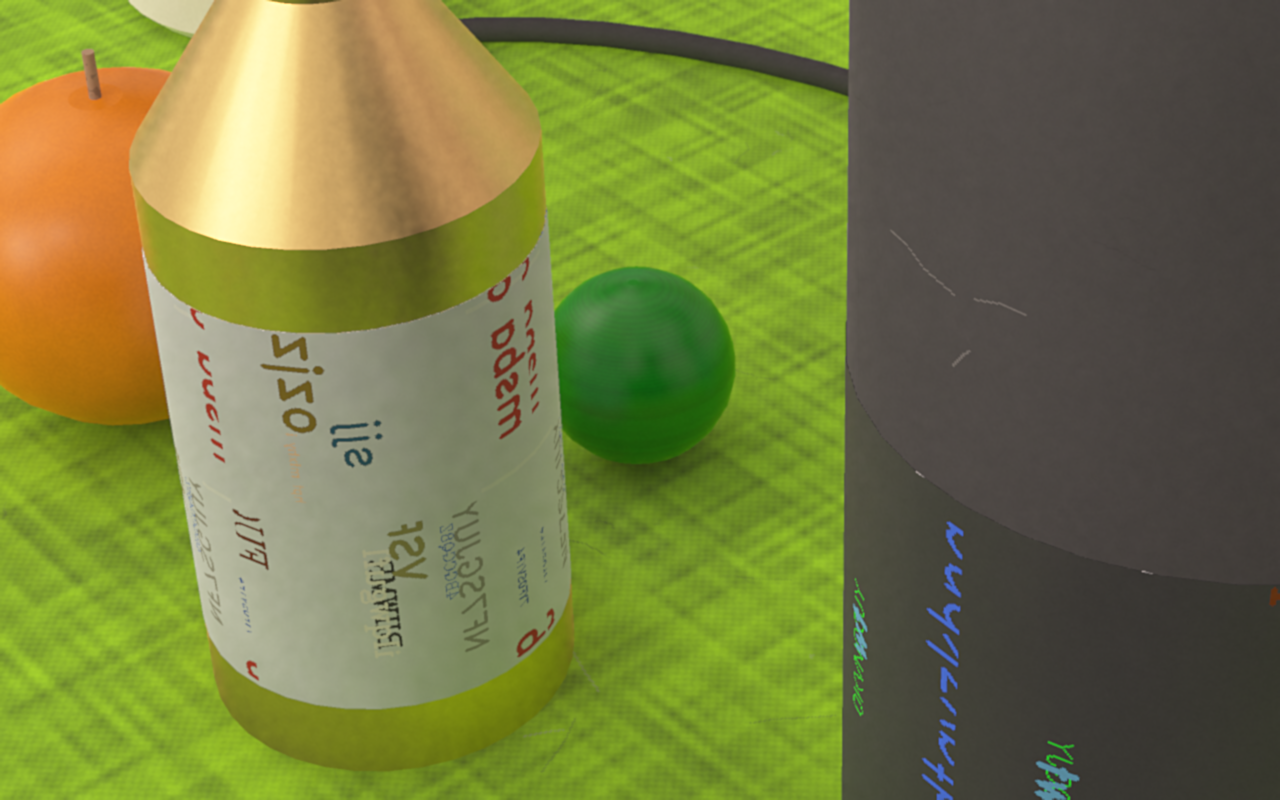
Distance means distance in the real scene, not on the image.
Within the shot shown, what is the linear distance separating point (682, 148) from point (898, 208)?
0.379 meters

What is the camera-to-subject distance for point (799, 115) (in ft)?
2.213

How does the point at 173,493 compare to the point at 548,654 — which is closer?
the point at 548,654

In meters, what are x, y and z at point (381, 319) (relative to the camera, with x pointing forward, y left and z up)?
(0.435, 0.041, 0.013)

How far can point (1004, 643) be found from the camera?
0.989 feet

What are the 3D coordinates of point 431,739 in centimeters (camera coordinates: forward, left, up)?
(48.8, 3.7, -6.0)

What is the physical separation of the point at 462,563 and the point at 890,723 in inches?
6.06

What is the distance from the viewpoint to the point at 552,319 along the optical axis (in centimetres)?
47.3

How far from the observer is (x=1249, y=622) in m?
0.286

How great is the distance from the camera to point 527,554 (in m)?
0.480

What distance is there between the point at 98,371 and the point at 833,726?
16.3cm

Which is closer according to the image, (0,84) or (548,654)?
(548,654)

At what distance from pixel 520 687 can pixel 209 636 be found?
0.058 m

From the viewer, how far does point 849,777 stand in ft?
1.148

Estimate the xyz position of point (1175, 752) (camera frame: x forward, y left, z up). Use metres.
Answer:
(0.299, -0.058, -0.038)

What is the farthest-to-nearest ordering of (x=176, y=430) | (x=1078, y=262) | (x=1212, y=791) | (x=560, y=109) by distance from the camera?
(x=560, y=109) > (x=176, y=430) > (x=1212, y=791) > (x=1078, y=262)

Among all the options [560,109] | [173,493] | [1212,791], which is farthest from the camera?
[560,109]

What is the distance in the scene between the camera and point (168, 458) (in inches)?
22.41

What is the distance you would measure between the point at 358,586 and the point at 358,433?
0.032 metres

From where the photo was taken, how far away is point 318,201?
1.398 feet

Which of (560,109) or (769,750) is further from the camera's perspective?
(560,109)

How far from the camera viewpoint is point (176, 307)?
1.466 feet

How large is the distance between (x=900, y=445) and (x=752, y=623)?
0.220 metres
